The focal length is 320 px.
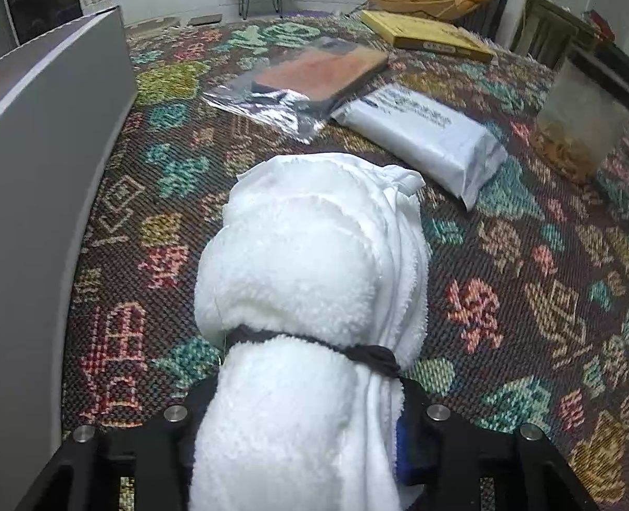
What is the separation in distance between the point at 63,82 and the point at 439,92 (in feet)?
1.042

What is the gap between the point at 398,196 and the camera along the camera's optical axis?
129 millimetres

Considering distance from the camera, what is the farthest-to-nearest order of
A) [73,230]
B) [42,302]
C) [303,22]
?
[303,22] → [73,230] → [42,302]

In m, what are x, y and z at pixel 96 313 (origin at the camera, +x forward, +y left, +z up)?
(0.134, 0.110, -0.028)

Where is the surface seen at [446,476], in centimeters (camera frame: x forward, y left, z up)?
(5.5, -3.1, -5.0)

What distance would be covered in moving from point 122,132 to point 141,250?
0.131m

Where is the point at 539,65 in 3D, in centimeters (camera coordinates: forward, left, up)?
(46.9, -48.4, 41.4)

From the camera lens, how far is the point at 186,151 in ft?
0.656

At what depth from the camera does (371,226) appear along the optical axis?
106mm

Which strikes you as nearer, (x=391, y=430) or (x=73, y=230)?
(x=391, y=430)

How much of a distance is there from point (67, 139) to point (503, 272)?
0.873ft

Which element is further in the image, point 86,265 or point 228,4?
point 228,4

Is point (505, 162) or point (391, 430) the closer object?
point (391, 430)

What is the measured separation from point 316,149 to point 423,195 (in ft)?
0.252

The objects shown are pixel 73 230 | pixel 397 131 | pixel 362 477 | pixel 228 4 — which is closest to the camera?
pixel 362 477

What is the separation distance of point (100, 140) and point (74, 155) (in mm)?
43

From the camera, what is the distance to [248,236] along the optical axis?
0.324ft

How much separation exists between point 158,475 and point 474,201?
20.9 centimetres

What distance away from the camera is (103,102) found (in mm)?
180

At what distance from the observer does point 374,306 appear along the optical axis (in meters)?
0.094

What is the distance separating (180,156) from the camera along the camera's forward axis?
197 mm

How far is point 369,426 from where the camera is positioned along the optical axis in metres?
0.077

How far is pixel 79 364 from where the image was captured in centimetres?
11.8
